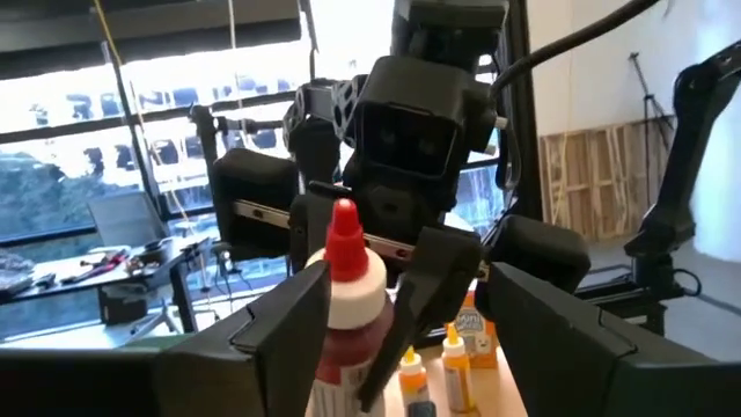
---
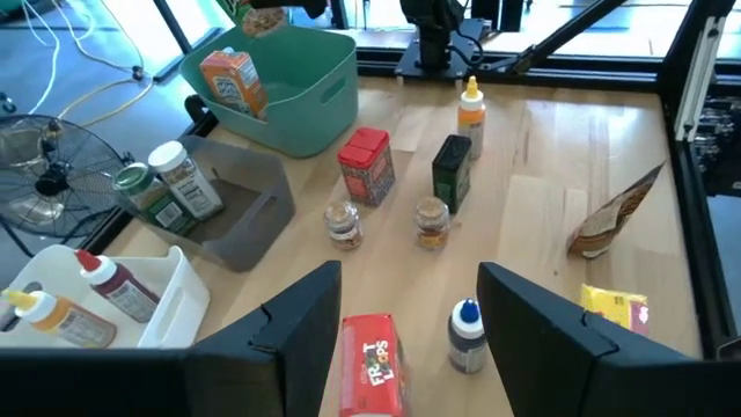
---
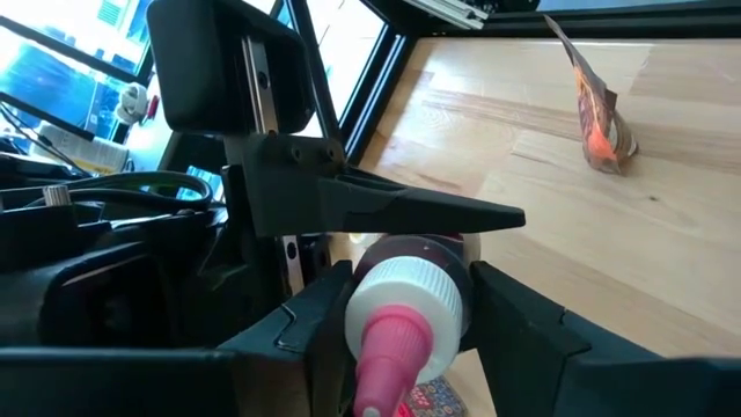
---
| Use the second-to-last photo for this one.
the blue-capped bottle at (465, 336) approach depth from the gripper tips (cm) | 14.5 |
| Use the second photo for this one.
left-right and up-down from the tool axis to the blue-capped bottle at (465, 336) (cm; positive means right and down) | [+6.1, +13.5] |
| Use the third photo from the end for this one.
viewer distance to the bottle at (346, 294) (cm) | 11.4 |
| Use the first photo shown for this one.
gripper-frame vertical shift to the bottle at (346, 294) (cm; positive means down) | +0.7 |
